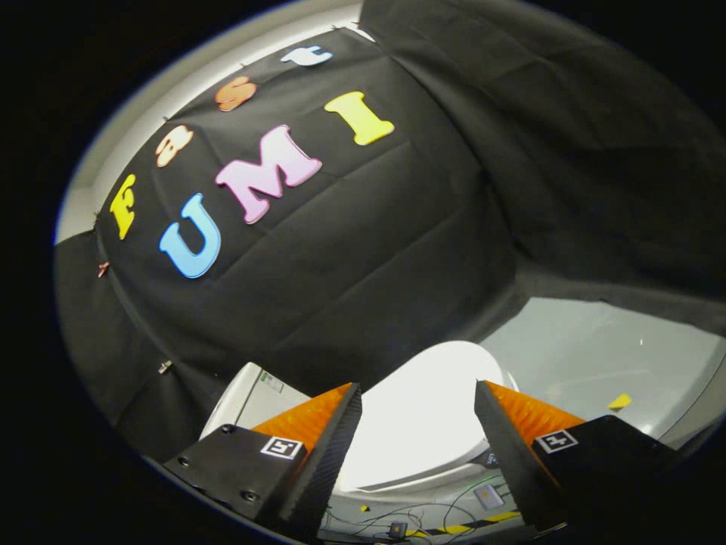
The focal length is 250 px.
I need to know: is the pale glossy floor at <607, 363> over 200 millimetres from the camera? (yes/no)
yes

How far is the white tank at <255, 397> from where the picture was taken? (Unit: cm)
46.2 centimetres

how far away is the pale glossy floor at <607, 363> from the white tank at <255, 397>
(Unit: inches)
37.2 inches

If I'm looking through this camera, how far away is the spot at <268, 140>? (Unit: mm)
828 millimetres

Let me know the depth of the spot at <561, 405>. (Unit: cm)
42.7 centimetres

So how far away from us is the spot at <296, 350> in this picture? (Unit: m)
0.960 metres

